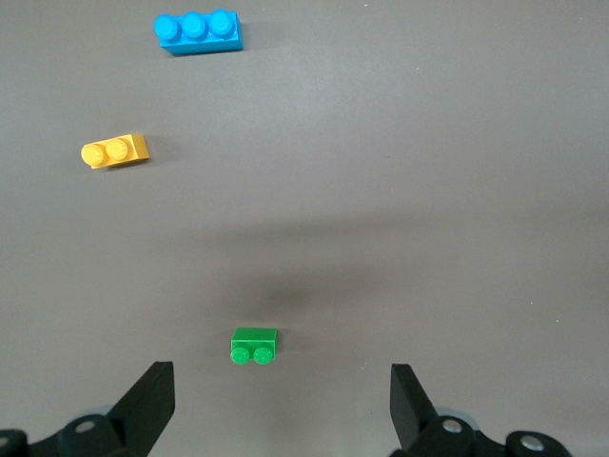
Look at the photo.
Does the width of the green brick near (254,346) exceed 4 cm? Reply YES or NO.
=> YES.
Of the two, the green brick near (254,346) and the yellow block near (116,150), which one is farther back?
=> green brick
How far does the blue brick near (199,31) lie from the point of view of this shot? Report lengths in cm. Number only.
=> 42.1
